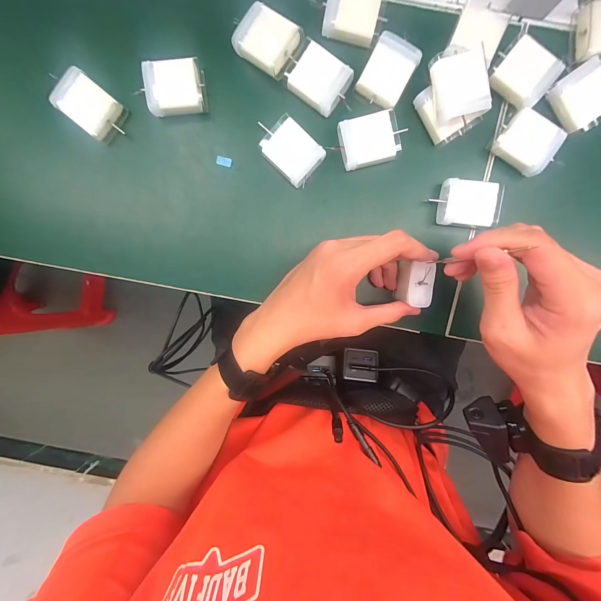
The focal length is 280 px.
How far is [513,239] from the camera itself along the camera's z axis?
0.174 metres

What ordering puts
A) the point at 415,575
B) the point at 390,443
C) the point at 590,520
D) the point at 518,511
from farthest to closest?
the point at 390,443 → the point at 518,511 → the point at 590,520 → the point at 415,575

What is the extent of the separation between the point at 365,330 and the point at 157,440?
241mm

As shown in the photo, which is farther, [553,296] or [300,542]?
[300,542]

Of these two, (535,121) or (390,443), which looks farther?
(390,443)

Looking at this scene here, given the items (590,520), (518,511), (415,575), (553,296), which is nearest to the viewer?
(553,296)

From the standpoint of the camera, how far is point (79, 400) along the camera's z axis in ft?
3.712

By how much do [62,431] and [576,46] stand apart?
64.74 inches

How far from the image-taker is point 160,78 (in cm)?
25.1

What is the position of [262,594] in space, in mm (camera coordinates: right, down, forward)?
(-25, 193, 184)

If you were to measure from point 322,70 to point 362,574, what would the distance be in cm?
40.1

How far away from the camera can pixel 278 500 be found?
0.856 ft

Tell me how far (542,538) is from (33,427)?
146.1 cm

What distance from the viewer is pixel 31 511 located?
928 mm

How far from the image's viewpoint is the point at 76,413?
3.711 feet

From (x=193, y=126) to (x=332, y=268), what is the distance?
204 mm

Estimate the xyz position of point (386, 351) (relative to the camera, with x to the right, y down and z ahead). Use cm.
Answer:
(13.2, 7.8, 43.4)

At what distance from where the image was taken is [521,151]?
0.837 ft

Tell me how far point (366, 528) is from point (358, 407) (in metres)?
0.138

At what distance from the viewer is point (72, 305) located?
104.3 cm

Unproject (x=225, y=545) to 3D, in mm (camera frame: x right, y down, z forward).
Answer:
(-59, 191, 219)

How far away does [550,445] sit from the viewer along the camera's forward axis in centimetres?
22.8

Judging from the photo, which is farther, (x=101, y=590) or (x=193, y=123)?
(x=193, y=123)
